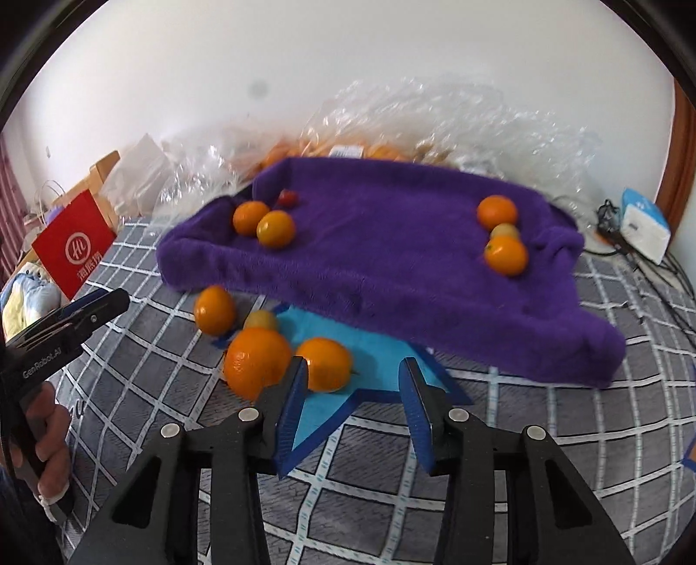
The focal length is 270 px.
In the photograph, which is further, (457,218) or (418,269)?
(457,218)

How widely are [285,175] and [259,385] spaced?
280mm

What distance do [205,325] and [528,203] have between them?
32.1 cm

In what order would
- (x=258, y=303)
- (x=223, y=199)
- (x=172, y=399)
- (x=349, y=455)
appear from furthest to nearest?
(x=223, y=199)
(x=258, y=303)
(x=172, y=399)
(x=349, y=455)

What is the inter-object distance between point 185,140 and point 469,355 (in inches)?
28.94

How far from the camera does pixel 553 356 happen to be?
122 mm

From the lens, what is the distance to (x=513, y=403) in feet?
0.42

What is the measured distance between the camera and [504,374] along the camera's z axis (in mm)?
141

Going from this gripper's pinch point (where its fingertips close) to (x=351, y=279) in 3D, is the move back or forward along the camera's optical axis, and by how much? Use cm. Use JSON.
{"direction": "forward", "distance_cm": 2.5}

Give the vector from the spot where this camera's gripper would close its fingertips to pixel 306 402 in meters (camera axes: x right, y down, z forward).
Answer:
(-0.028, 0.024, 0.013)

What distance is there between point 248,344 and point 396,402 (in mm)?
86

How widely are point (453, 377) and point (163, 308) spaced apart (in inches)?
9.44

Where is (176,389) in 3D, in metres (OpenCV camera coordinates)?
(-0.121, 0.064, 0.146)

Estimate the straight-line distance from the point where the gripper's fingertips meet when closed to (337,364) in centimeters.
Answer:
1.1

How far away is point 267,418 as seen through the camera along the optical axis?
0.07 meters

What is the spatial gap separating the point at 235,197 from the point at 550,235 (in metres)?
0.30

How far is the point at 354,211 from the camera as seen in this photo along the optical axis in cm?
26.7

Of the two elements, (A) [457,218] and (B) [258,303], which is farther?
(A) [457,218]

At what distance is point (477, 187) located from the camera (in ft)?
0.84

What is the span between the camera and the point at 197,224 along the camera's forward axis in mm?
222

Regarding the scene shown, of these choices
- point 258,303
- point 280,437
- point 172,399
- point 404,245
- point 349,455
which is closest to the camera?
point 280,437

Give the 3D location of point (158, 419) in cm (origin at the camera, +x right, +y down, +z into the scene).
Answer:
(-13.0, 8.3, 12.9)

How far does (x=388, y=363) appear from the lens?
6.14 inches

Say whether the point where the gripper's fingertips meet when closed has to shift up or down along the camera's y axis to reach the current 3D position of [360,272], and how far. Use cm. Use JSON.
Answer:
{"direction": "up", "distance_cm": 5.4}

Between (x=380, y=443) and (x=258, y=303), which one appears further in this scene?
(x=258, y=303)

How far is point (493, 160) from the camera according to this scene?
0.28 meters

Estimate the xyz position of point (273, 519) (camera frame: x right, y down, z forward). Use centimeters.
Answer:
(-3.9, 11.1, 9.3)
